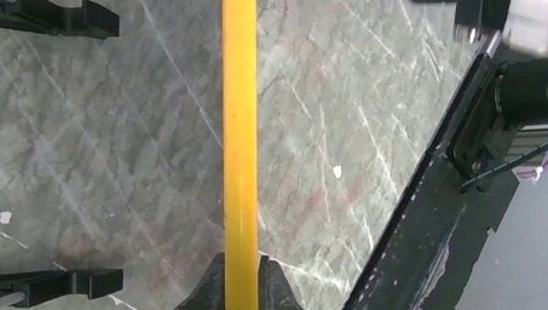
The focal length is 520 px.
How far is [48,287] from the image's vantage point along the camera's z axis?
0.279 m

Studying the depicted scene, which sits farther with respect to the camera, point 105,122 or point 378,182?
point 378,182

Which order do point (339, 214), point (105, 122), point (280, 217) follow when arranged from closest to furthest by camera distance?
1. point (105, 122)
2. point (280, 217)
3. point (339, 214)

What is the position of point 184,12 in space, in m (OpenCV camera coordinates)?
(-0.060, -0.094, 0.359)

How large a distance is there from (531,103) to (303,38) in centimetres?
23.6

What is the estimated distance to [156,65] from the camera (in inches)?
13.67

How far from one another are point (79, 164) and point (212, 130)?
3.66 inches

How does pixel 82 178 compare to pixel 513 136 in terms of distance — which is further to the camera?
pixel 513 136

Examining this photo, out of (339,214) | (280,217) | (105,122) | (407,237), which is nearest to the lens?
(105,122)

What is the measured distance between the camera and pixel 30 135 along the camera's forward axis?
1.000 feet

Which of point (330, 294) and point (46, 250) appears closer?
point (46, 250)

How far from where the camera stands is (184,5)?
35.9 cm

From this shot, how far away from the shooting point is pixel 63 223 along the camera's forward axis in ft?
1.025

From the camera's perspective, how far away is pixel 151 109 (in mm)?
345

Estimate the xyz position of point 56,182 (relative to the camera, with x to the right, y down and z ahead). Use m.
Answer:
(-0.130, 0.017, 0.311)

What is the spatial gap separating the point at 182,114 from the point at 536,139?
1.226 ft

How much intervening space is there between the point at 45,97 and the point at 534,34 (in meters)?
0.266

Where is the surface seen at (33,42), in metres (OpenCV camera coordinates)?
(-0.139, -0.064, 0.307)

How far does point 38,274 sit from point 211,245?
11.5 cm

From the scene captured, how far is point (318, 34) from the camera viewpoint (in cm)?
42.0

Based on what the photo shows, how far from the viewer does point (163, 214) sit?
0.346m

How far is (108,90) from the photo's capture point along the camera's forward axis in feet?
1.082

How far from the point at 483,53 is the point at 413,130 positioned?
0.125 m
